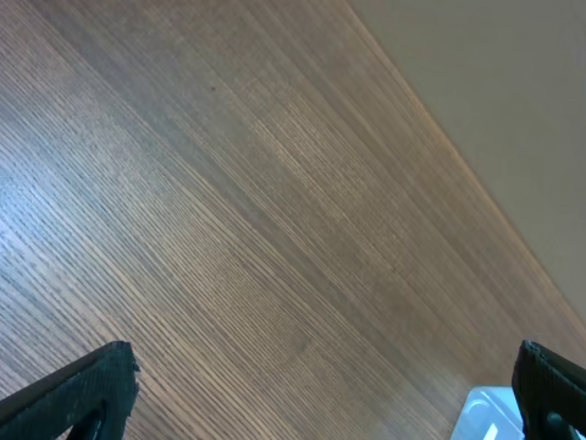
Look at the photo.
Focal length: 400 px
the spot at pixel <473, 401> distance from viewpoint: 34.4cm
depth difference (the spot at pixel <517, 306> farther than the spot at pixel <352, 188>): 6.0cm
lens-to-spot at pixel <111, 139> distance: 27.3cm
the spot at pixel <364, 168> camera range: 36.9cm
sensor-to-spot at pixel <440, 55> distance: 39.9cm
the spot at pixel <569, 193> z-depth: 38.9cm
